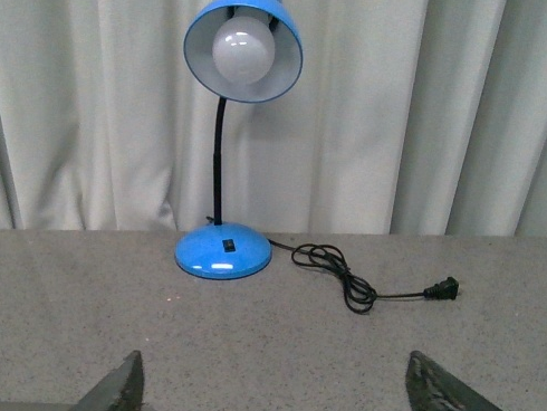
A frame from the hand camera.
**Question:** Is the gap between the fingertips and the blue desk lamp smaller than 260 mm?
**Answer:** Nope

